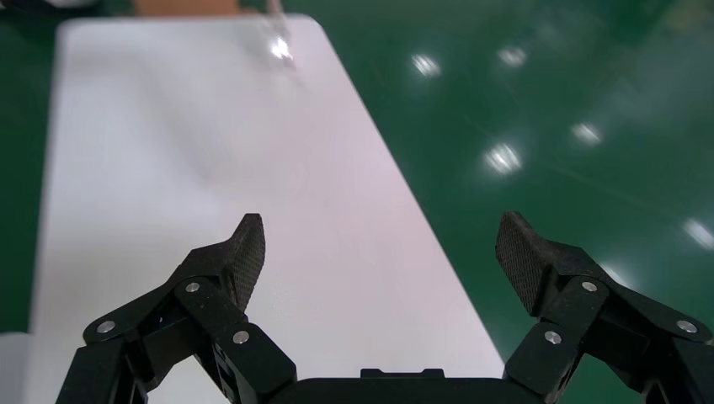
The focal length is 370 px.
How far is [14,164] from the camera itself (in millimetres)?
605

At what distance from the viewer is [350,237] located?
618 millimetres

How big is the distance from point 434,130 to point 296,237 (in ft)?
1.233

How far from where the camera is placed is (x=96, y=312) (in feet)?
1.621

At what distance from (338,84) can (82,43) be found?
550 mm

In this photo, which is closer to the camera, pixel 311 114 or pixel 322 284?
pixel 322 284

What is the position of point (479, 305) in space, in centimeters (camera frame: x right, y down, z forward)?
(19.4, 16.0, 59.1)

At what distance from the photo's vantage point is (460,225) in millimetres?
663

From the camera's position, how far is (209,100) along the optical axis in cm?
72.8

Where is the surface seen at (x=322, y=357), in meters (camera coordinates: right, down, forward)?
(-0.051, 0.212, 0.511)

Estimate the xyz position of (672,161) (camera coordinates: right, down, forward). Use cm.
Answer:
(68.6, -9.8, 79.6)

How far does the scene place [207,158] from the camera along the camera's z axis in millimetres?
656

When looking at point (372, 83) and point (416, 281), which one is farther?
point (372, 83)

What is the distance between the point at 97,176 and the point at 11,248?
153 millimetres

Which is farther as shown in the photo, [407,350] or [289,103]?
[289,103]

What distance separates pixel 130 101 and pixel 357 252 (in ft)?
1.727

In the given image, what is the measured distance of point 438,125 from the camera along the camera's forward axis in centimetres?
77.9

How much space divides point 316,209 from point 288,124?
203mm

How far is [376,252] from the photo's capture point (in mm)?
612

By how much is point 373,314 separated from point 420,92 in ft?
1.686

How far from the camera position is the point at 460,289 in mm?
597
